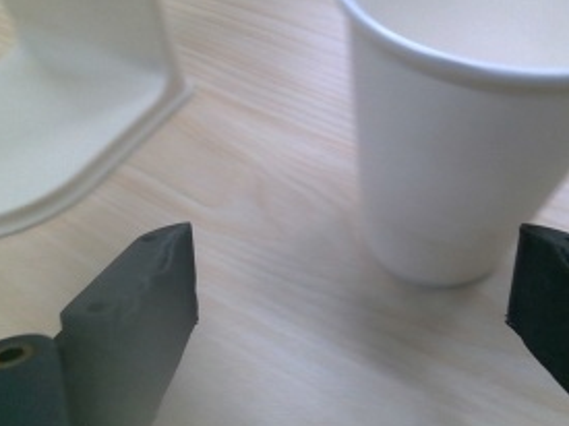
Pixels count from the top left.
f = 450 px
[request] Judging from the image, how far is the single white paper cup at (497, 131) from the spot at pixel (456, 331)? Round it.
[reply] About 8 centimeters, straight-line.
[request] depth from camera for the single white paper cup at (497, 131)
Round it.
[reply] The single white paper cup at (497, 131) sits about 10 centimeters away.
[request] Kindly provide the distance between the spot at pixel (418, 325) and the spot at pixel (214, 69). Round it.
[reply] About 18 centimeters.
[request] Between the spot at pixel (418, 325) and the spot at pixel (67, 336), which is further from where the shot was taken?
[reply] Looks like the spot at pixel (418, 325).
[request] The spot at pixel (481, 69) is how far from the camera? Round it.
[reply] 9 centimeters or so.
